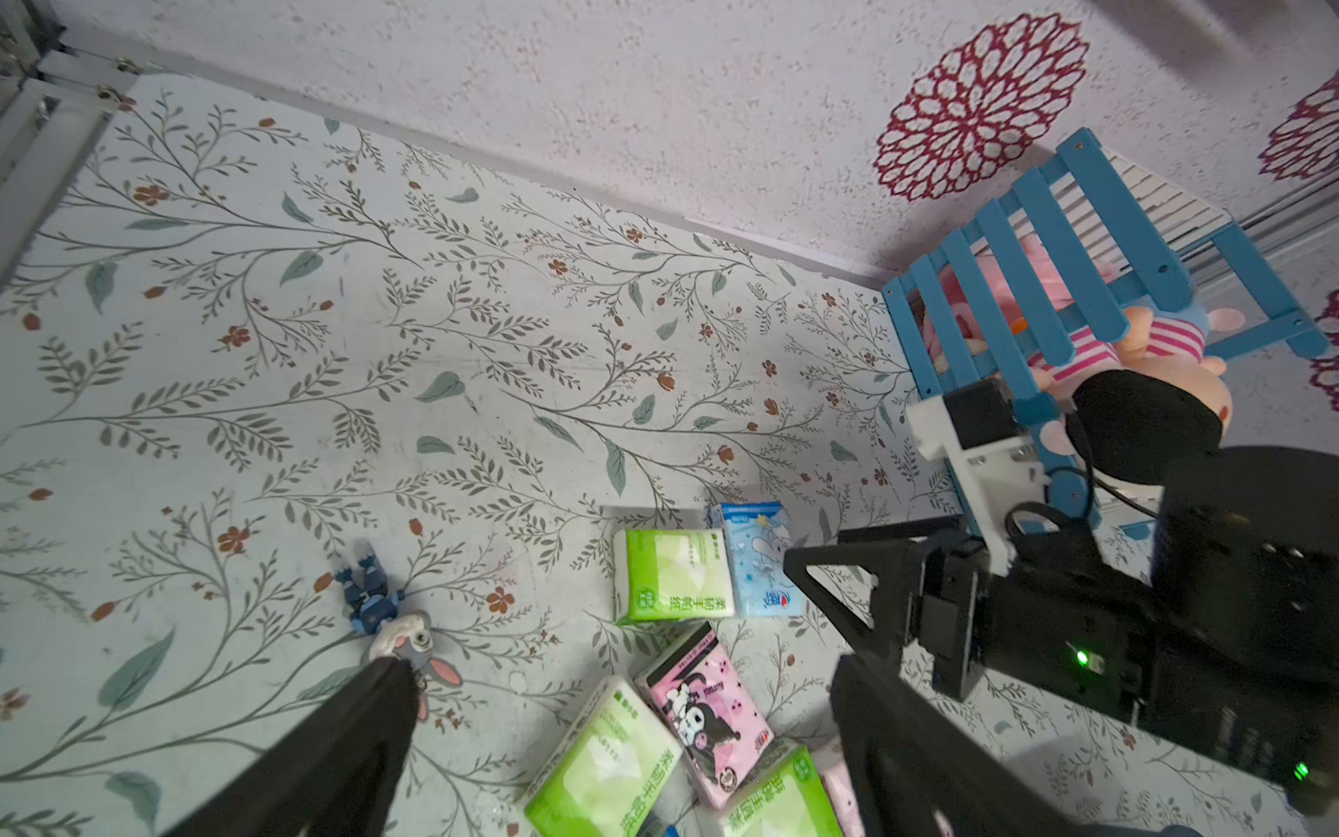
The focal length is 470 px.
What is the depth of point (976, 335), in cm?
49.4
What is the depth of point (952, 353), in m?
0.50
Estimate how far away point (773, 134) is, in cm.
45.9
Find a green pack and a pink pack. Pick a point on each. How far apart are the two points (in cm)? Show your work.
Green pack: at (671, 568), depth ≈ 30.1 cm
Pink pack: at (690, 684), depth ≈ 28.0 cm
Difference in the image plane ≈ 6.0 cm
Depth difference = 30.1 - 28.0 = 2.1 cm
Straight-line distance = √(difference in the image plane² + depth difference²) = √(6.0² + 2.1²) = 6.4 cm
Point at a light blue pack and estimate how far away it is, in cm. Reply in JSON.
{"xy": [755, 524], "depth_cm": 34.2}
